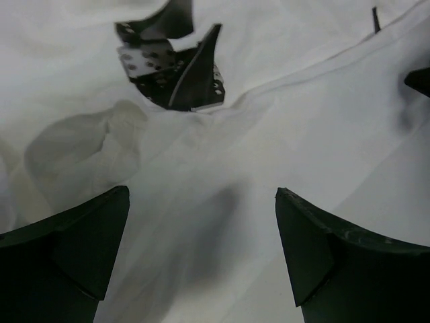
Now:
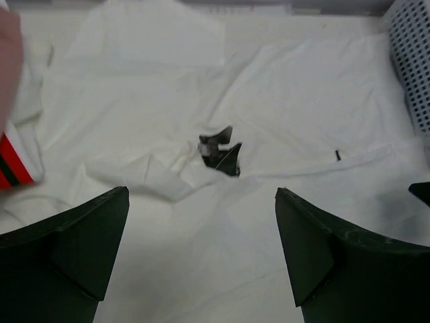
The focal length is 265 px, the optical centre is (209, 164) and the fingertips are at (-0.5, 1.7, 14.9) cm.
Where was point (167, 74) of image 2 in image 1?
out of view
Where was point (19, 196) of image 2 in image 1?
out of view
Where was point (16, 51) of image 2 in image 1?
out of view
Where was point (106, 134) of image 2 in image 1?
out of view
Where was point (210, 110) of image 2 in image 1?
out of view
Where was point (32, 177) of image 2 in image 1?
out of view
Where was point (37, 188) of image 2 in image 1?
out of view
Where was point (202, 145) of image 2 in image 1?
[131, 52]
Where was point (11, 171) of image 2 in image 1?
out of view
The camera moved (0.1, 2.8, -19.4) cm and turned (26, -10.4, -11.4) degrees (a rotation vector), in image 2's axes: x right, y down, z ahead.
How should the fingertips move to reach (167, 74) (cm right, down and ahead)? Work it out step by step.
In image 1: out of view, so can't triangulate
Estimated depth ≈ 36.0 cm
Right of the camera = (x − centre x) × depth / focal length = (167 − 209) × 36.0 / 265 = -5.7 cm
Down from the camera = (y − centre y) × depth / focal length = (74 − 164) × 36.0 / 265 = -12.2 cm
Offset = (right, down, depth) − fingertips = (-5.7, -12.2, 36.0) − (-0.5, 1.7, 14.9) = (-5.2, -13.9, 21.1) cm
Would closing now pinch that exact spot? no
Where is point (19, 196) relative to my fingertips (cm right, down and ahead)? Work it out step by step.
In image 1: out of view, so can't triangulate
Estimated depth ≈ 27.6 cm
Right of the camera ≈ -20.2 cm
Down from the camera ≈ 3.4 cm
Offset = (right, down, depth) − fingertips = (-20.2, 3.4, 27.6) − (-0.5, 1.7, 14.9) = (-19.7, 1.7, 12.7) cm
Would closing now pinch that exact spot? no
